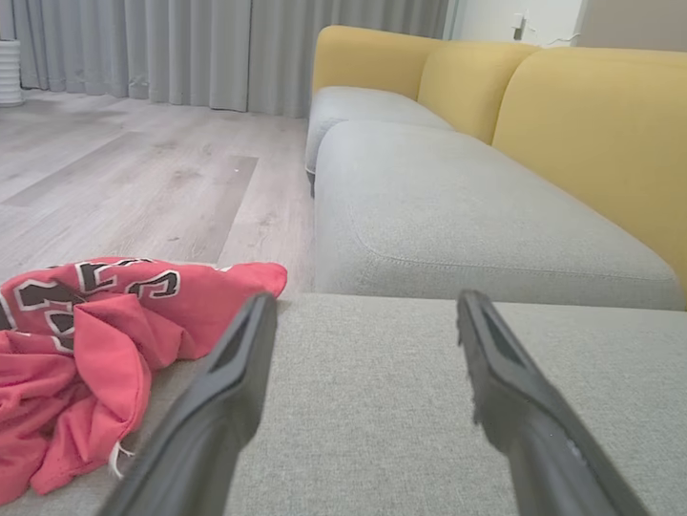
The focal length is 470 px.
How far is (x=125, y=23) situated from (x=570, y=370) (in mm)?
3859

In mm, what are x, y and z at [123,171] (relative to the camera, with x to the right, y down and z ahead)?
(-900, -353, 1942)

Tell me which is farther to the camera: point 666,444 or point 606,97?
point 606,97

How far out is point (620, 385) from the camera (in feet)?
1.144

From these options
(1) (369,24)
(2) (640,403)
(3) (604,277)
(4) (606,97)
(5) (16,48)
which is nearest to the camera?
(2) (640,403)

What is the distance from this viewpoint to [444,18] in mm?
3486

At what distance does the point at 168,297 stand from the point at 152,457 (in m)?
0.265

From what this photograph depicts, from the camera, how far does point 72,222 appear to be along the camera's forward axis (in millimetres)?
1426

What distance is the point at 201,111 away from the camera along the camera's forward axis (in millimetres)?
3408

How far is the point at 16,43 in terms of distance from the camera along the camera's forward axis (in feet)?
8.959

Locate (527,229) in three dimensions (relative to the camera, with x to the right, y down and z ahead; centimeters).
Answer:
(29.6, -4.5, 74.0)

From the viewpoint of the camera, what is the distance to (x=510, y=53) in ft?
5.412

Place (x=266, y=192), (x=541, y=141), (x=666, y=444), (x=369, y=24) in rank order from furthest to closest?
(x=369, y=24)
(x=266, y=192)
(x=541, y=141)
(x=666, y=444)

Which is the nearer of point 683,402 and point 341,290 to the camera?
point 683,402

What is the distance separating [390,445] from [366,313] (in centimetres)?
17.1

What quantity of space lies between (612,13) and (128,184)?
183.6cm

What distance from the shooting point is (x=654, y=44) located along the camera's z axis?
1337mm

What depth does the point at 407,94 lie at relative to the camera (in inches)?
109.12

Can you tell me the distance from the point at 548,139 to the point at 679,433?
1.125 m

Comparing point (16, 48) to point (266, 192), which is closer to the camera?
point (266, 192)

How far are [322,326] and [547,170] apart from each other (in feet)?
3.517

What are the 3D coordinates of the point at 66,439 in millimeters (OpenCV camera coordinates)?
(-145, 95, 243)

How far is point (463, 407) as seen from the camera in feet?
1.020
